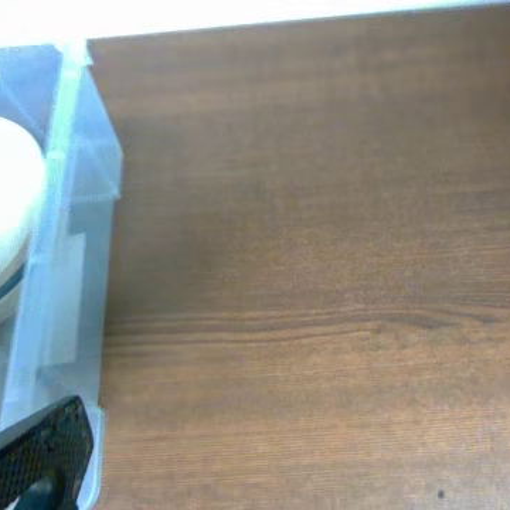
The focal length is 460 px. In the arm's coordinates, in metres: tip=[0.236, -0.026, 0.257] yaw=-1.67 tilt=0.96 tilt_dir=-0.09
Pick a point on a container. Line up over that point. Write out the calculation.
Container: pixel (24, 84)
Where the gripper would land: (318, 493)
Offset right in the picture: about -0.262 m
Offset up in the picture: about 0.320 m
Picture right, in the arm's axes = (cos(yaw), sin(yaw)) = (cos(-1.67), sin(-1.67)) = (-0.099, -0.995)
Picture up, in the arm's axes = (-sin(yaw), cos(yaw)) = (0.995, -0.099)
Move = offset right * picture right + offset up * picture up = -0.262 * (-0.099, -0.995) + 0.320 * (0.995, -0.099) = (0.344, 0.229) m
Goal = tip + move = (0.236, -0.026) + (0.344, 0.229) = (0.580, 0.203) m
Distance to move = sqrt(0.344^2 + 0.229^2) = 0.413 m
Already lined up (within 0.02 m)? 0.413 >= 0.02, so no
